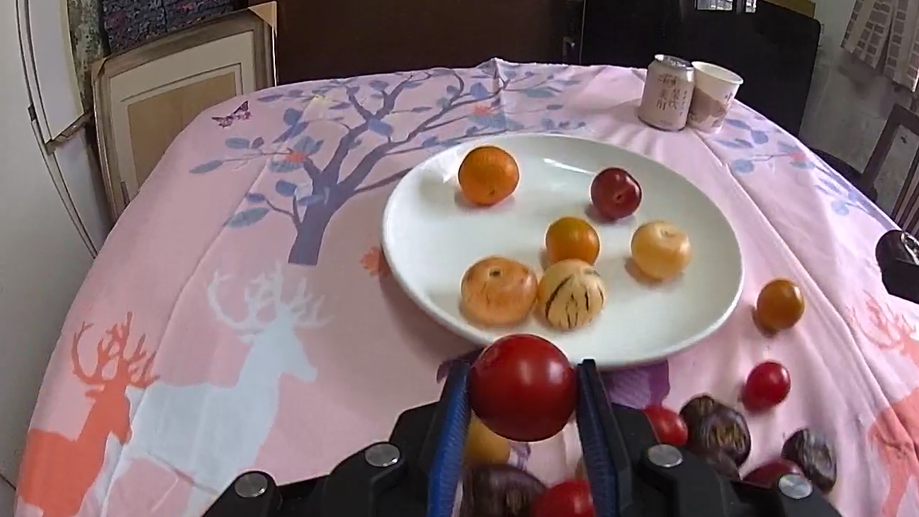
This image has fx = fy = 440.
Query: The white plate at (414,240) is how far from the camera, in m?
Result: 0.291 m
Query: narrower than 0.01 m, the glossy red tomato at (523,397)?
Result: Nope
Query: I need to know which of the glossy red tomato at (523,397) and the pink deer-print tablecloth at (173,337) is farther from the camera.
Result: The pink deer-print tablecloth
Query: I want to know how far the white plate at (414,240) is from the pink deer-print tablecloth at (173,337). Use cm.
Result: 18.6 cm
